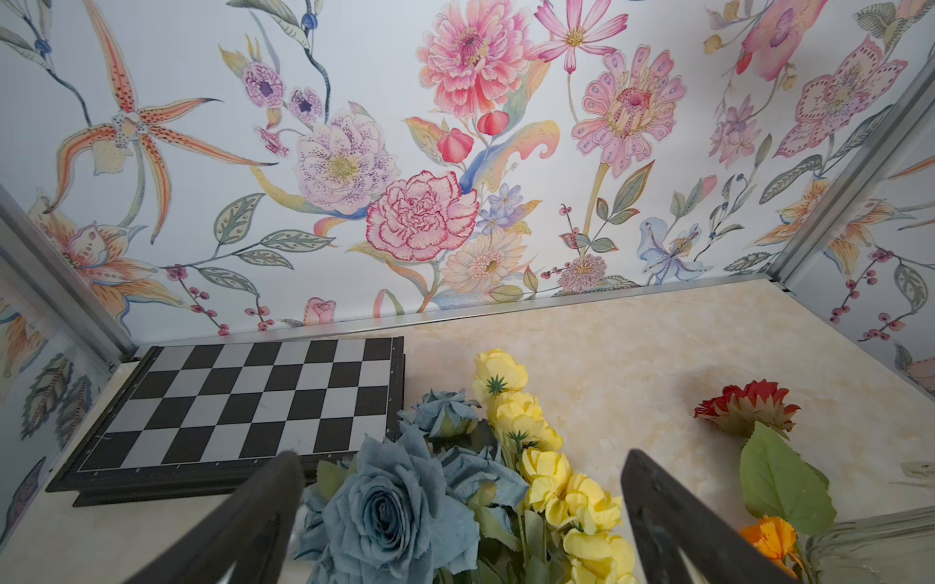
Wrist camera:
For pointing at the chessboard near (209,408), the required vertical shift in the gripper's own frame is down.
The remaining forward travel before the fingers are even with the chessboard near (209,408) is 20.2 cm.
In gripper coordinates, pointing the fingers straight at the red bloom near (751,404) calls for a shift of 32.7 cm right and 19.3 cm down.
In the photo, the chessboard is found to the left of the gripper.
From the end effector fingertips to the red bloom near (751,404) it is 43.5 cm.
